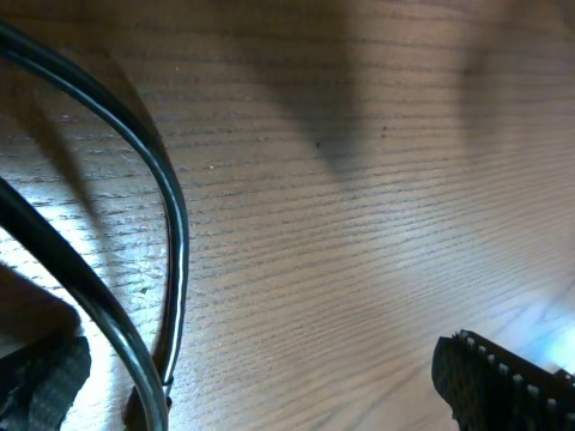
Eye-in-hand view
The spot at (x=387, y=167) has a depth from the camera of 5 inches.
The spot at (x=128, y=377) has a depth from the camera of 4 inches.
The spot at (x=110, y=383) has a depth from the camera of 4 inches.
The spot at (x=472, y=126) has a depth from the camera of 6 inches.
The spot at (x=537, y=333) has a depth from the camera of 15 inches.
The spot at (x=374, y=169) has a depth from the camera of 5 inches.
